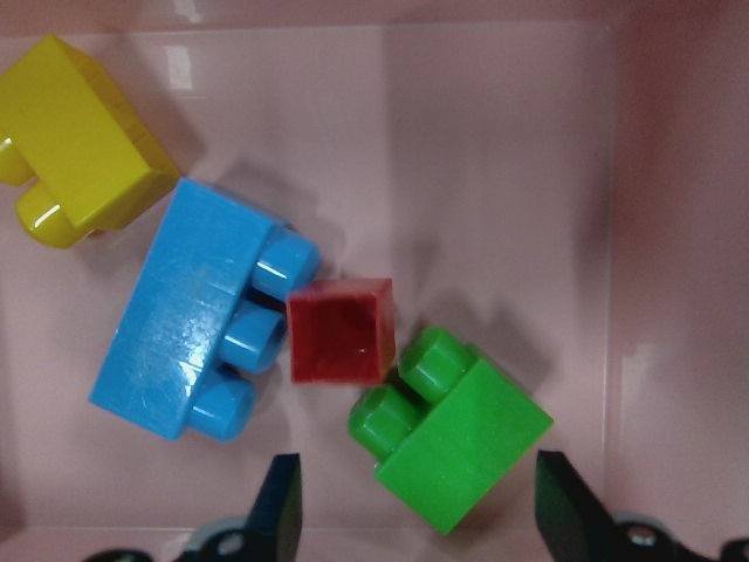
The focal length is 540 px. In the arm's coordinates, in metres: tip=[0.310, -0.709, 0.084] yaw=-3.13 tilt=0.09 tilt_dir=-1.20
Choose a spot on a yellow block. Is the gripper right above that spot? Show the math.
Yellow block: pixel (71, 134)
Going straight down, the gripper lands at: (412, 427)
Error right in the picture ≈ -0.125 m
Error up in the picture ≈ 0.113 m
Picture right, in the arm's axes = (cos(yaw), sin(yaw)) = (cos(-3.13), sin(-3.13)) = (-1.000, -0.012)
Picture up, in the arm's axes = (-sin(yaw), cos(yaw)) = (0.012, -1.000)
Move = error right × picture right + error up × picture up = -0.125 × (-1.000, -0.012) + 0.113 × (0.012, -1.000) = (0.126, -0.112) m
New position = tip + move = (0.310, -0.709) + (0.126, -0.112) = (0.436, -0.821) m
Distance to move = √(0.126² + (-0.112)²) = 0.169 m
Lined up (within 0.02 m)? 0.169 ≥ 0.02, so no
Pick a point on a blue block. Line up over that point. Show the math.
Blue block: pixel (191, 324)
Going straight down, the gripper lands at: (412, 427)
Error right in the picture ≈ -0.083 m
Error up in the picture ≈ 0.041 m
Picture right, in the arm's axes = (cos(yaw), sin(yaw)) = (cos(-3.13), sin(-3.13)) = (-1.000, -0.012)
Picture up, in the arm's axes = (-sin(yaw), cos(yaw)) = (0.012, -1.000)
Move = error right × picture right + error up × picture up = -0.083 × (-1.000, -0.012) + 0.041 × (0.012, -1.000) = (0.083, -0.040) m
New position = tip + move = (0.310, -0.709) + (0.083, -0.040) = (0.393, -0.749) m
Distance to move = √(0.083² + (-0.040)²) = 0.092 m
Already lined up (within 0.02 m)? 0.092 ≥ 0.02, so no
